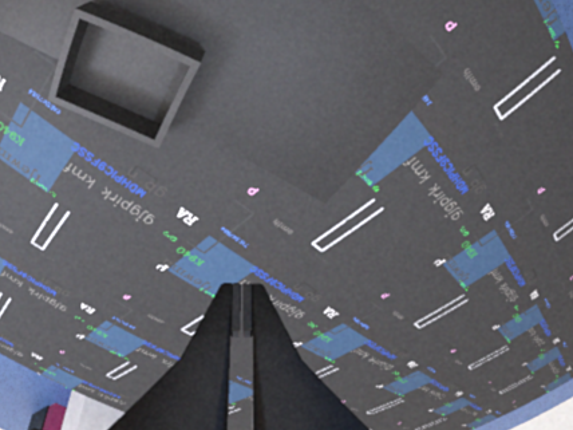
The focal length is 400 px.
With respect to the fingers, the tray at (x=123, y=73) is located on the left.
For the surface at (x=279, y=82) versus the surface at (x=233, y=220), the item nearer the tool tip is the surface at (x=279, y=82).
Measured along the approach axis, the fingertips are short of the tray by 0.298 m.
